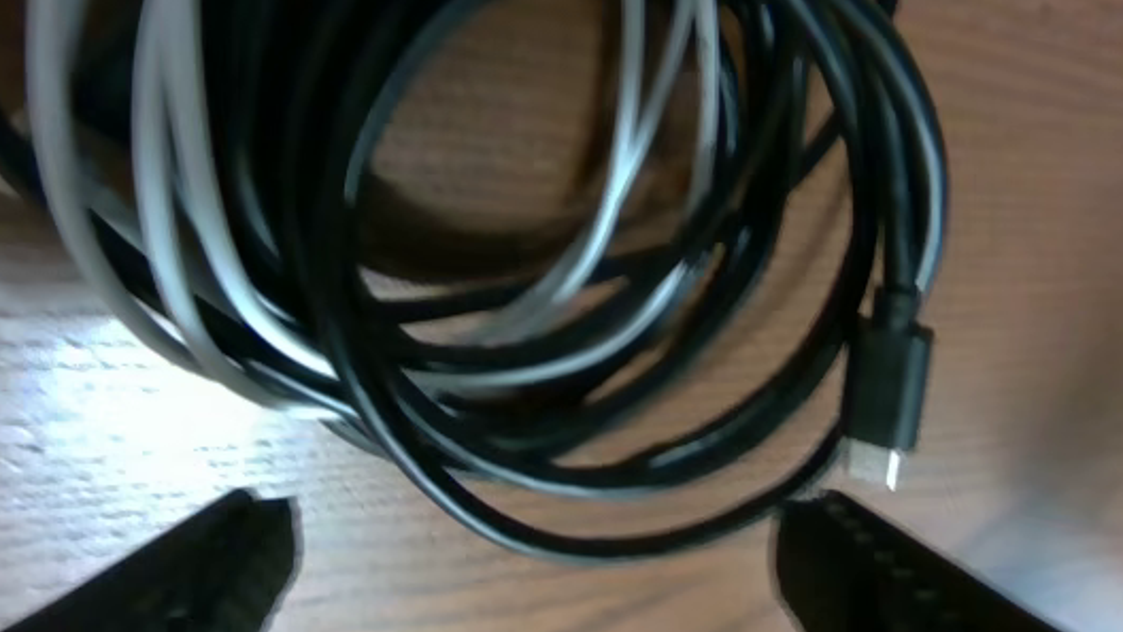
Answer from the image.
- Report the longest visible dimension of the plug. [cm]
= 3.2
